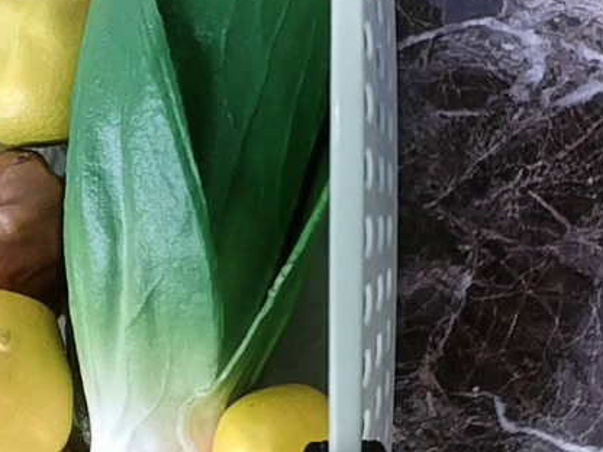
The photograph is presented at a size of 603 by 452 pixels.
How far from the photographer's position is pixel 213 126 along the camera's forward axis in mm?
114

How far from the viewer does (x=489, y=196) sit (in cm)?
14.8

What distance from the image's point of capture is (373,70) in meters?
0.09

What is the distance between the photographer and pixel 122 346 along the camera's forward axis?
0.372 feet

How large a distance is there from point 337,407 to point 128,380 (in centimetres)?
6.1

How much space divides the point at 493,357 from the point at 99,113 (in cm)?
13.5

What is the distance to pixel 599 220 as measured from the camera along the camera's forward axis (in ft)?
0.44

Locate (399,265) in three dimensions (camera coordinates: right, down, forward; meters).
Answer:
(0.032, 0.013, 0.158)

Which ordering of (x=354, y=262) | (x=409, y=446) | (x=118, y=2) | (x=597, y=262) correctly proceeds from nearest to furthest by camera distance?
(x=354, y=262) → (x=118, y=2) → (x=597, y=262) → (x=409, y=446)

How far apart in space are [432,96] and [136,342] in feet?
0.38

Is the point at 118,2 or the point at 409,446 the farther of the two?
the point at 409,446

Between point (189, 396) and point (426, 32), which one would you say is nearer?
point (189, 396)

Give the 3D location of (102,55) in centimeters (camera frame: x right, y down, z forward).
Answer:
(-5.0, -4.1, 11.1)

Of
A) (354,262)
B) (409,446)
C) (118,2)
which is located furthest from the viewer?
(409,446)

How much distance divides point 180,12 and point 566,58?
117 millimetres

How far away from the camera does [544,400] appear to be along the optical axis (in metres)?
0.14

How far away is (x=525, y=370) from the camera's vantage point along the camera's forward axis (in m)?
0.14

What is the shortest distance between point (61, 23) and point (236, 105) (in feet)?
0.27

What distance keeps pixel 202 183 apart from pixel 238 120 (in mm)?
17

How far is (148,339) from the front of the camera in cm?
11.3

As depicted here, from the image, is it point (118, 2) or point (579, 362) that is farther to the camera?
point (579, 362)

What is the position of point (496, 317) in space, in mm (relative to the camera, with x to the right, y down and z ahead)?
(62, 30, 148)

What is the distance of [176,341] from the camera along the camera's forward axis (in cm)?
11.2
